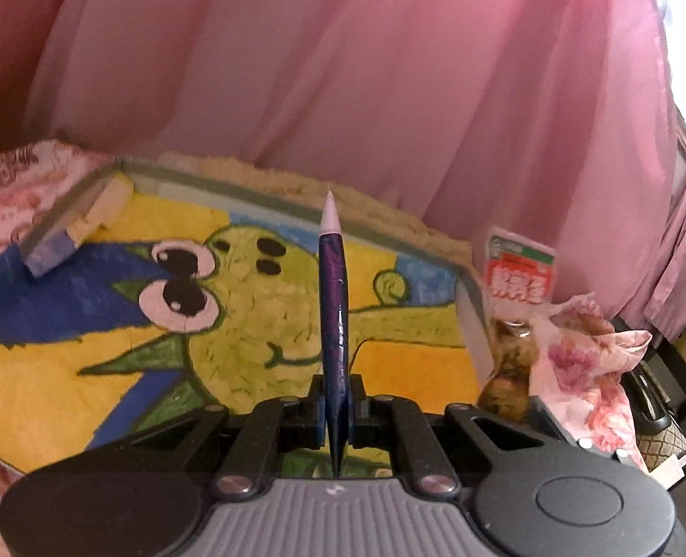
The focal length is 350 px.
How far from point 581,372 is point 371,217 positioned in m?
0.350

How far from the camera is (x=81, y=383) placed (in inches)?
5.53

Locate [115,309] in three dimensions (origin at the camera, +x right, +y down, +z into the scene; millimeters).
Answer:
(-142, 17, 183)

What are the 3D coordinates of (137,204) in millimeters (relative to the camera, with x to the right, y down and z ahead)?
(-172, -65, 250)

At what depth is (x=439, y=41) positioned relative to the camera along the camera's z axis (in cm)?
33.3

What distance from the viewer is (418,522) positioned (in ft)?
0.155

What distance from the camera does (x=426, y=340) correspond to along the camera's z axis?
27.6 centimetres

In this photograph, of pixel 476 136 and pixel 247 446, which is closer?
pixel 247 446

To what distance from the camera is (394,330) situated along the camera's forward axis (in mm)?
270

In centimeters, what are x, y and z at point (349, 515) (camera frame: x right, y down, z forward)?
(0.1, 4.1, 5.0)

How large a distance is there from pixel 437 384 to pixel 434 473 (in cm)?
19.7

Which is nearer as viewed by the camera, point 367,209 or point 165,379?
point 165,379

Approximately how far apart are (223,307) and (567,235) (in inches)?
15.12

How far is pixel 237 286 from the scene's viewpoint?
0.783 feet

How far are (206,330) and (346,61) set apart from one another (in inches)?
13.71

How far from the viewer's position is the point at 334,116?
41.0 centimetres

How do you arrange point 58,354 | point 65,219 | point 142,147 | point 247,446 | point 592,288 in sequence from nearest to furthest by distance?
point 247,446 → point 58,354 → point 65,219 → point 592,288 → point 142,147

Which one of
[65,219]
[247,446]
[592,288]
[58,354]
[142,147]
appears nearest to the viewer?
[247,446]

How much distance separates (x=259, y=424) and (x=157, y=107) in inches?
17.84

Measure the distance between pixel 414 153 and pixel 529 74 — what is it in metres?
0.220

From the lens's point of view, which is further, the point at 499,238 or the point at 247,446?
the point at 499,238

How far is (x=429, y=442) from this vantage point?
0.073 meters

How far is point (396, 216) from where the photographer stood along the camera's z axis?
1.607 feet
